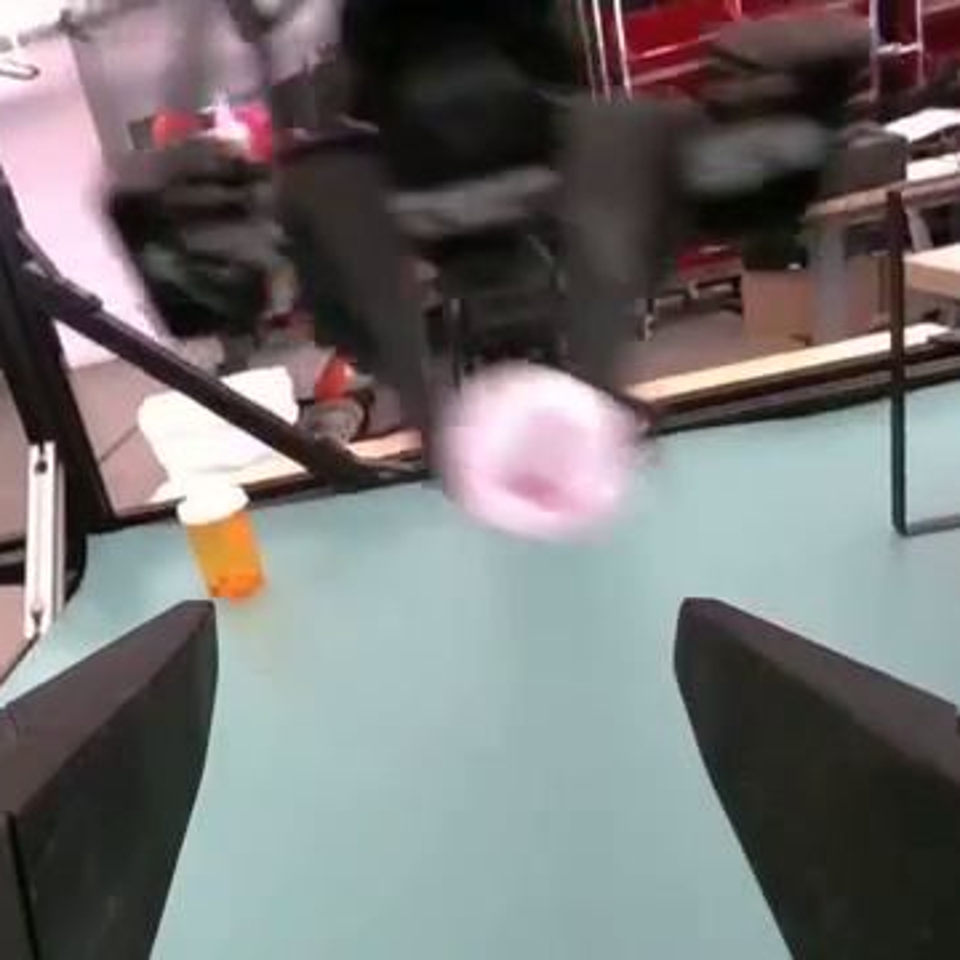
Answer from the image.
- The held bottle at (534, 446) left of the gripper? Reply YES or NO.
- NO
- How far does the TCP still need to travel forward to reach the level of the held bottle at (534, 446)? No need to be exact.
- 0.07 meters
